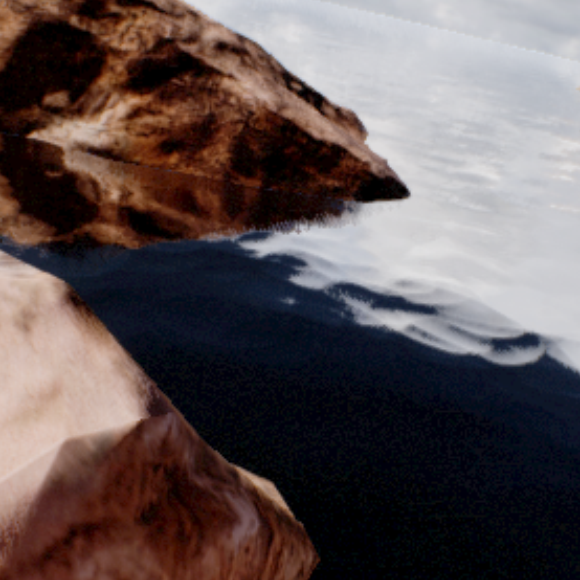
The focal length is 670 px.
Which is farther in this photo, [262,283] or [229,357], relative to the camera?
[262,283]

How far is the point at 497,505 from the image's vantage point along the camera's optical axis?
16.2 meters

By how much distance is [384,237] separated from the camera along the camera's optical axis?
32.9 m

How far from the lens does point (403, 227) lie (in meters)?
35.0

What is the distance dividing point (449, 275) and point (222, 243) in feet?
33.3

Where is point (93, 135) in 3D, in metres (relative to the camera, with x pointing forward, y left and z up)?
(36.46, 10.23, 8.18)

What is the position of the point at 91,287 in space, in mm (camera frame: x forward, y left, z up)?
(22886, 6504, 72)

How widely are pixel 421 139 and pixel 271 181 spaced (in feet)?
86.9

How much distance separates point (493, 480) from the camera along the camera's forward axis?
1706 centimetres

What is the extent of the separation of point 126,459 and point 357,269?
24.2m

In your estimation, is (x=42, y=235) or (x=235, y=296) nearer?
(x=235, y=296)

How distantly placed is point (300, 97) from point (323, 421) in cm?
3307

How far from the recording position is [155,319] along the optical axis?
21730 millimetres

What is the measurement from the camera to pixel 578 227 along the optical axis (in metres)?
41.7

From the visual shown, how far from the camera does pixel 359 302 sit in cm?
2548

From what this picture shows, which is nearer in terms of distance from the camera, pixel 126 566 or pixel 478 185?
pixel 126 566

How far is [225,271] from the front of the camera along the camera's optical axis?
26.0 metres

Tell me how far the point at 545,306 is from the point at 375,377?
11754mm

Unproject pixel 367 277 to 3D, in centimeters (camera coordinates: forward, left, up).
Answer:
(2788, -332, 53)

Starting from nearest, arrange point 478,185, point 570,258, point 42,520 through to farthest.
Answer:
point 42,520, point 570,258, point 478,185

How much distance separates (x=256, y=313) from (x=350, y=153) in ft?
56.5

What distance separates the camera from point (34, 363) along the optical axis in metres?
4.94

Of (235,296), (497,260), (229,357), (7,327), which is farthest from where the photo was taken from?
(497,260)
